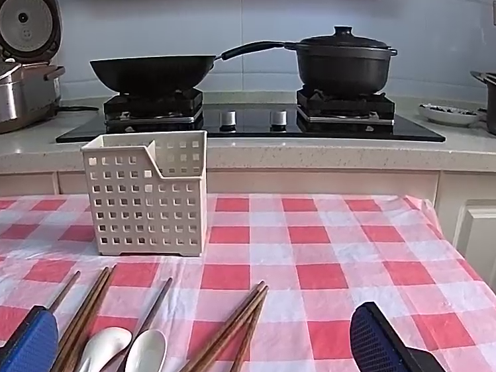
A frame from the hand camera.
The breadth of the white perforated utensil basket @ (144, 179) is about 15 centimetres.
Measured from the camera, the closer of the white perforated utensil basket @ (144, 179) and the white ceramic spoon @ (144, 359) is the white ceramic spoon.
